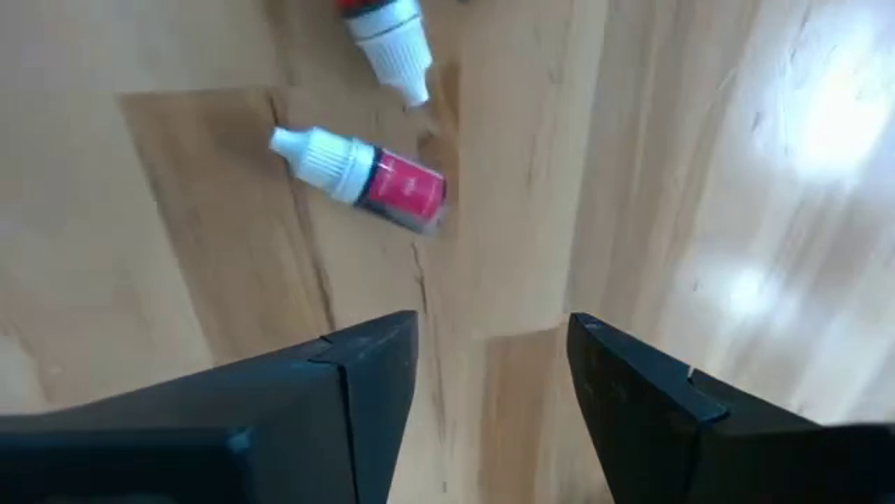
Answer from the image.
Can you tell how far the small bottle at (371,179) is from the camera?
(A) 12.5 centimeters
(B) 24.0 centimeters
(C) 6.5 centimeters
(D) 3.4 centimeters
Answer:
A
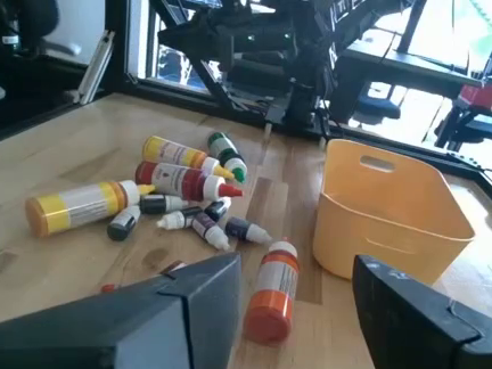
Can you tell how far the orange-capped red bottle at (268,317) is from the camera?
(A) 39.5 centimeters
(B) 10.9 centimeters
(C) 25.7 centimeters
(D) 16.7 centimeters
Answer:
C
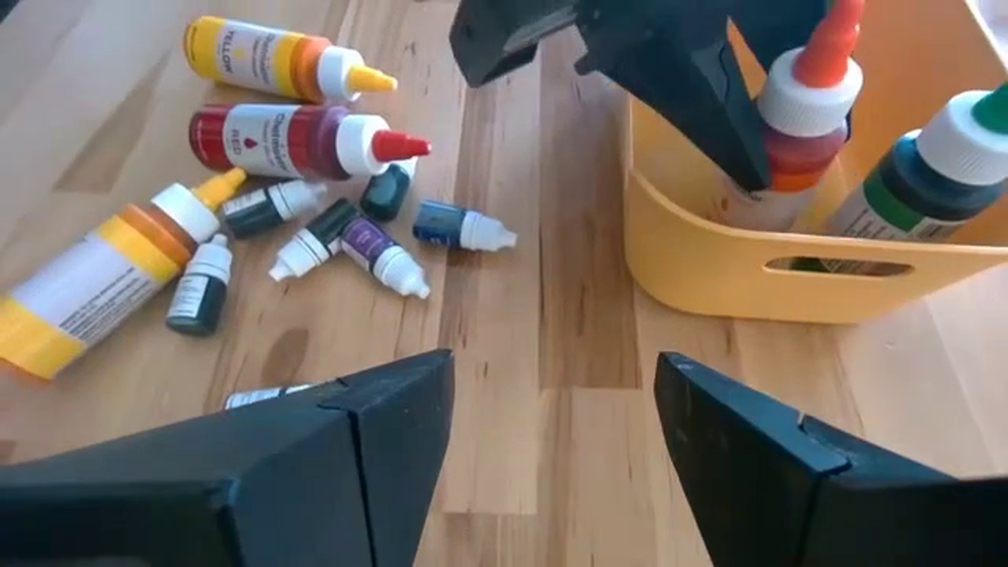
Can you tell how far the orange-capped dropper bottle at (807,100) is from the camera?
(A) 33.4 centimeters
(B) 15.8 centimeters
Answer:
B
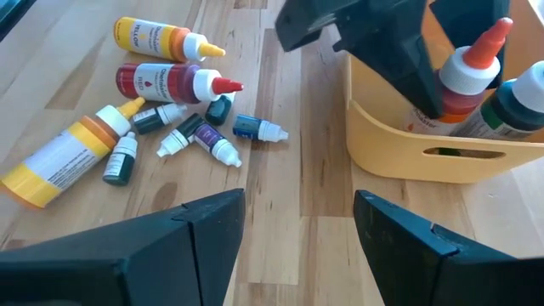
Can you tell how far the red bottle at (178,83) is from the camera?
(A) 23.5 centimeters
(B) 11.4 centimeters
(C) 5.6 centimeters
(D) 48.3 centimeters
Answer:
A
